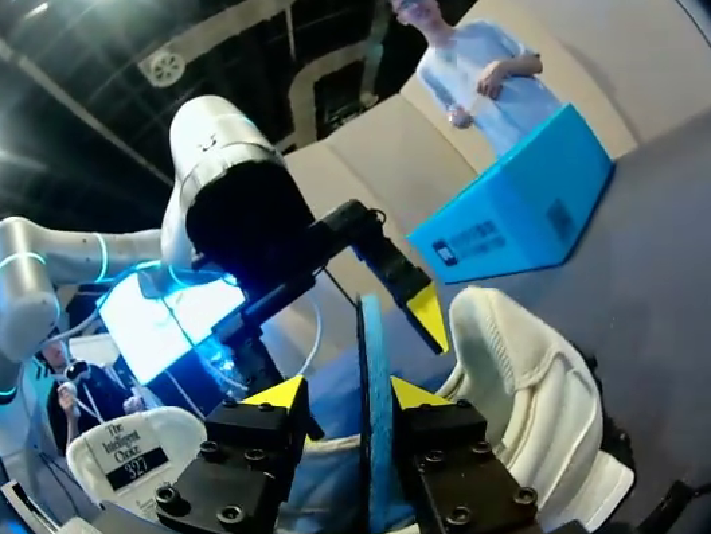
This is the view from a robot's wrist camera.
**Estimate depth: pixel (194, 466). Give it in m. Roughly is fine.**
It's roughly 0.05 metres from the lens.

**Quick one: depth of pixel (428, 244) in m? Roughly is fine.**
I'd estimate 0.57 metres.

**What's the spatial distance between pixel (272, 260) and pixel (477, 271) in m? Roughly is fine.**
roughly 0.39 metres

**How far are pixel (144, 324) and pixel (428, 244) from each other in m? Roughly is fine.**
Close to 1.71 metres.

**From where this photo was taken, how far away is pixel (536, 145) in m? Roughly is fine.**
Its depth is about 0.29 metres.

